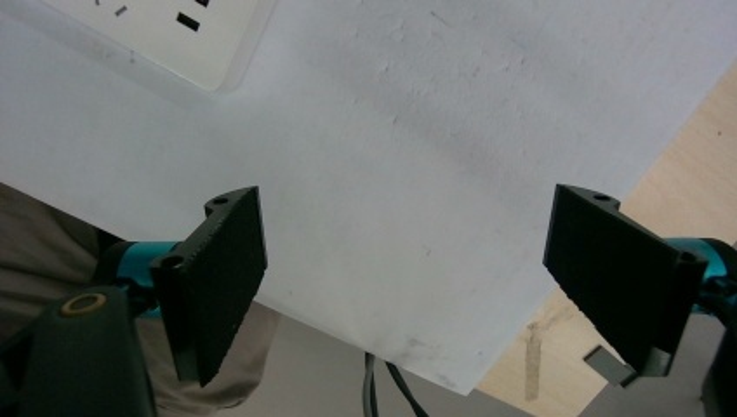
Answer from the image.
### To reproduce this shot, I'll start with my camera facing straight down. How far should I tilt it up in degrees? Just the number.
17

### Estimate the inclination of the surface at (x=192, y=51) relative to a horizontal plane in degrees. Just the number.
1

